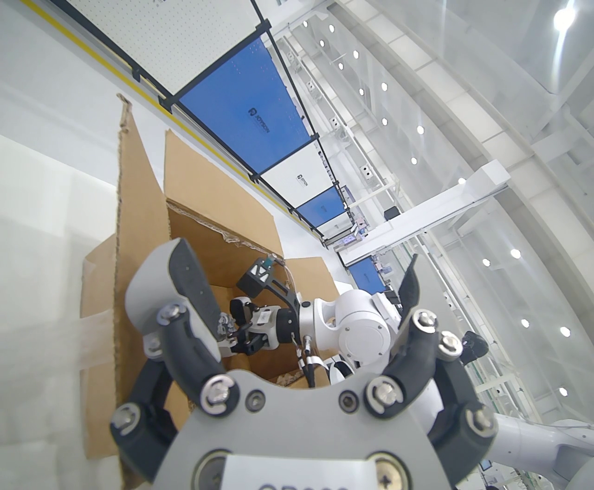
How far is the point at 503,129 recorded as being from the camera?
14.781 ft

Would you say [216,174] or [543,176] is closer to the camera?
[216,174]

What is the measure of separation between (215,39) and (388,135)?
21.504 ft

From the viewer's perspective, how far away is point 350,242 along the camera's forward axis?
6534 mm

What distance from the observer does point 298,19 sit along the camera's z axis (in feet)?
18.108

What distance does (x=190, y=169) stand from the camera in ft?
1.026

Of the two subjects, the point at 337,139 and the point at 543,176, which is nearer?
the point at 543,176

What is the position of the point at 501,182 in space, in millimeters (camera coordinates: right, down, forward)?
(3990, -1252, 4246)

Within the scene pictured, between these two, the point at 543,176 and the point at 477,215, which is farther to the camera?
the point at 477,215

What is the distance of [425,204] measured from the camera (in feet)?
18.725

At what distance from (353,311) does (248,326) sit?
6.54 inches

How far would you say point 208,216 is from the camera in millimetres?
308

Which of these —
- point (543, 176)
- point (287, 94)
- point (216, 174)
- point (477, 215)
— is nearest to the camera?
point (216, 174)

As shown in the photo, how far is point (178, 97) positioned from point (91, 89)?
82.8cm

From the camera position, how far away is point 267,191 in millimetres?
3667

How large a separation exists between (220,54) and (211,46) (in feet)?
0.302

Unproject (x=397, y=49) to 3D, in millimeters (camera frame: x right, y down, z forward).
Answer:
(2319, -4852, 5198)

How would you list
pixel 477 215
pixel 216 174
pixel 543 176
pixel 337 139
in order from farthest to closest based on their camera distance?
pixel 337 139, pixel 477 215, pixel 543 176, pixel 216 174

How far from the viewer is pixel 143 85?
181.9 cm

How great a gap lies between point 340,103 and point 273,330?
806.7cm

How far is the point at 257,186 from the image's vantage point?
10.971 feet

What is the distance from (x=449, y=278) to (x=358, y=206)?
11.208ft

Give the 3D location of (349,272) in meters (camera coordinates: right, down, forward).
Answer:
(1.376, 0.819, 6.639)
